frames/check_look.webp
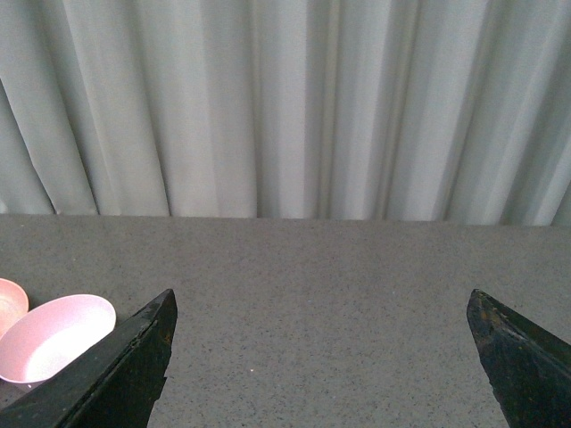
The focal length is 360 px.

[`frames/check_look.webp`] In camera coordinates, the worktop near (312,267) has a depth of 56.8 cm.
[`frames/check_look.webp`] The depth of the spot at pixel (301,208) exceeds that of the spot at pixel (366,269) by 13.7 cm.
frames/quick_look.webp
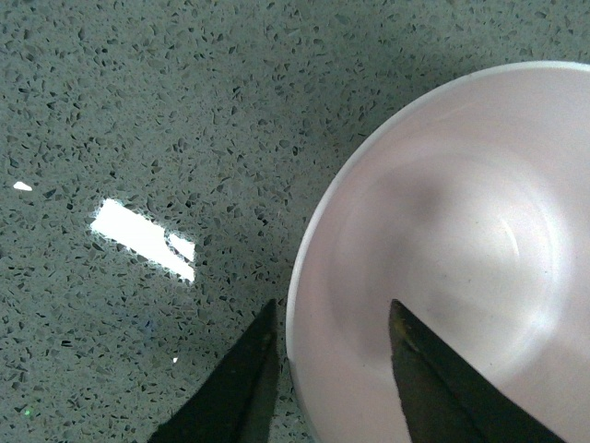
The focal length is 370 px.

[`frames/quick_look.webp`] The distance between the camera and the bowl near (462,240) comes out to 12.8 cm.
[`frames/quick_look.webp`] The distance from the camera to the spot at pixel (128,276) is 12.0 cm.
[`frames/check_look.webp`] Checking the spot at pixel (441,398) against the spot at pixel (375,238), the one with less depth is the spot at pixel (441,398).
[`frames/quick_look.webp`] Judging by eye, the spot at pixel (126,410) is 12.4 cm from the camera.
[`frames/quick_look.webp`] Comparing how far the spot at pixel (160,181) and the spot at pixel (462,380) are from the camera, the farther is the spot at pixel (160,181).
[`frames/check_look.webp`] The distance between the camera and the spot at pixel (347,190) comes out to 69.7 cm.
